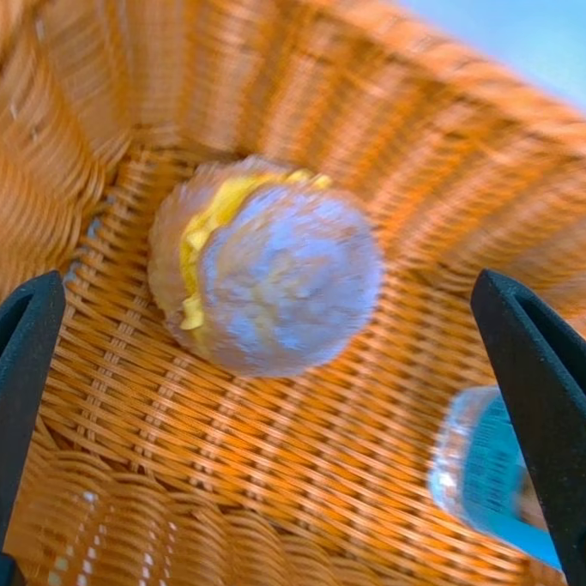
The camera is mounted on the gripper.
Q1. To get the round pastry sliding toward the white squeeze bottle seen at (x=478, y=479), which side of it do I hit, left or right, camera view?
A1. left

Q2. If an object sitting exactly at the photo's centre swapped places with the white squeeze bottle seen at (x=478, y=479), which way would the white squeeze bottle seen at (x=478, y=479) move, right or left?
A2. left

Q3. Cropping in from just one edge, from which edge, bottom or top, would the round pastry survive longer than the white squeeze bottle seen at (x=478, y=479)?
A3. bottom

